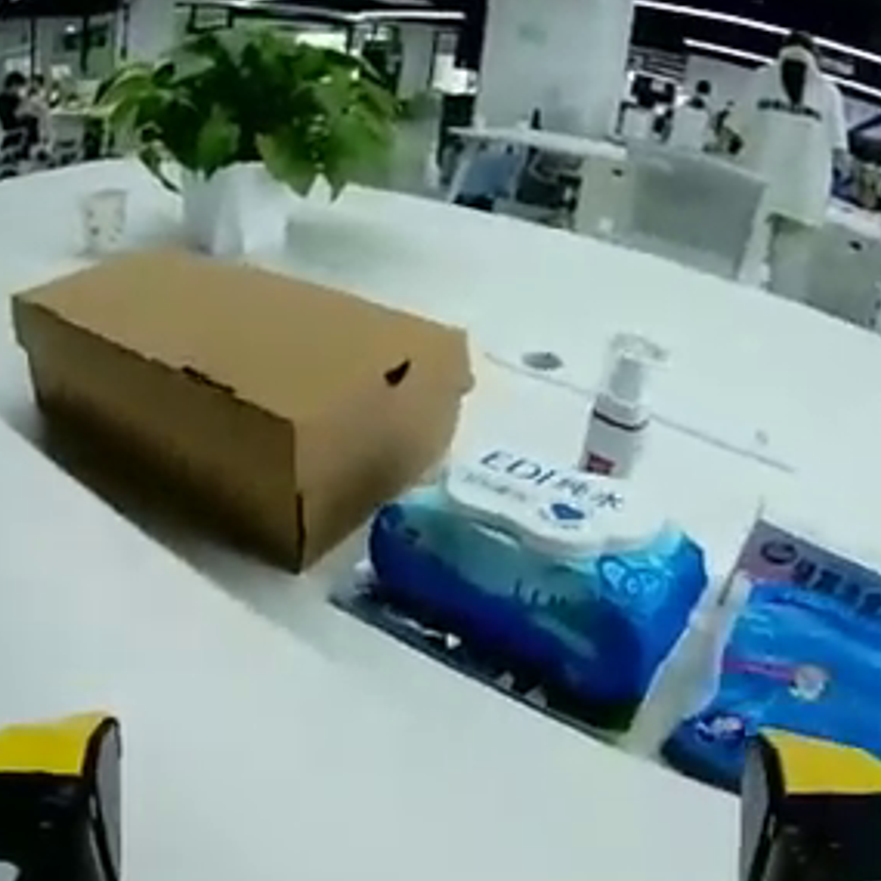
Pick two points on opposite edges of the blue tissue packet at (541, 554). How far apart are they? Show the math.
Actual size ≈ 9.7 cm
Edges: (479, 654), (592, 476)
Size in pixels = √((592 - 479)² + (654 - 476)²) = 211 px
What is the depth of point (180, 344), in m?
0.338
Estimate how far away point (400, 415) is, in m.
0.354
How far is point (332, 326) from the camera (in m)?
0.378
